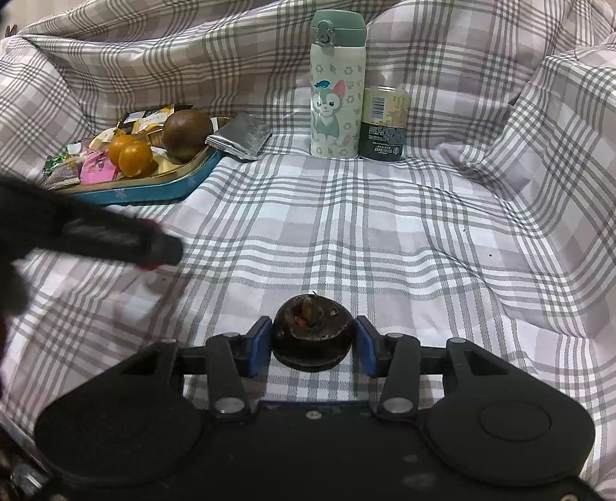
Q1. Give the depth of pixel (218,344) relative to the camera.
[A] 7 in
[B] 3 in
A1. B

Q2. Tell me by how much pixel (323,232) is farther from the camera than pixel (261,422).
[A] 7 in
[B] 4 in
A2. A

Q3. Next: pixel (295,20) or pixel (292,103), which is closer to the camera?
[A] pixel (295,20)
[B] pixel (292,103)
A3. A

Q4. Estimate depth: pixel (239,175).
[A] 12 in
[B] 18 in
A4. A

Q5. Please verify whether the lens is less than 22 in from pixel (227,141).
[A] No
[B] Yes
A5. B

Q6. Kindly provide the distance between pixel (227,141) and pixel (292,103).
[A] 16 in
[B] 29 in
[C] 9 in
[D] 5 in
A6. D

